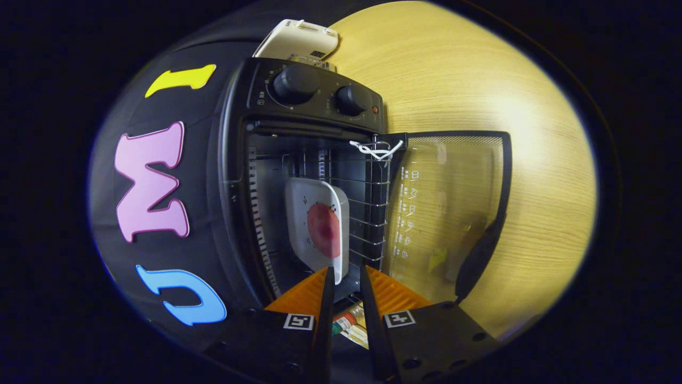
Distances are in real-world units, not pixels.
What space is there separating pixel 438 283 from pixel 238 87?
32.0 cm

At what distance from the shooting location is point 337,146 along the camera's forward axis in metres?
0.22

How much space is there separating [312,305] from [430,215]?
6.60 inches

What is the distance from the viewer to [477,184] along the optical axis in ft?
0.47

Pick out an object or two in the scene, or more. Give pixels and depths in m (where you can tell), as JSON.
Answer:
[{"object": "wire rack", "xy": [367, 202]}, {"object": "black toaster oven", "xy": [298, 160], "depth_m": 0.315}, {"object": "wooden desk", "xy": [479, 80]}]

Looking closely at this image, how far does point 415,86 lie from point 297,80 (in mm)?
164

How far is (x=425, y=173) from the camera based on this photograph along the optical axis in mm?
188

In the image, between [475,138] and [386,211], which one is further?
[386,211]

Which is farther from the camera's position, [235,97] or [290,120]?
[290,120]

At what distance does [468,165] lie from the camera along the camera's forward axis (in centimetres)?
14.9

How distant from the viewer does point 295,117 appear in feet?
0.40

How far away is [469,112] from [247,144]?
8.71 inches

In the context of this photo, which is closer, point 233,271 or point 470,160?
point 470,160

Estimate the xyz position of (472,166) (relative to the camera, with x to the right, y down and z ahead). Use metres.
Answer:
(0.133, -0.039, 0.145)

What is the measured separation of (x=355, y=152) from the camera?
0.752 feet

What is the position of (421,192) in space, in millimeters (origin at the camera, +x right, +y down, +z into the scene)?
(90, -8, 194)

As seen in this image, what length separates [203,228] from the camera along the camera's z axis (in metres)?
0.38

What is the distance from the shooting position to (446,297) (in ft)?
0.57
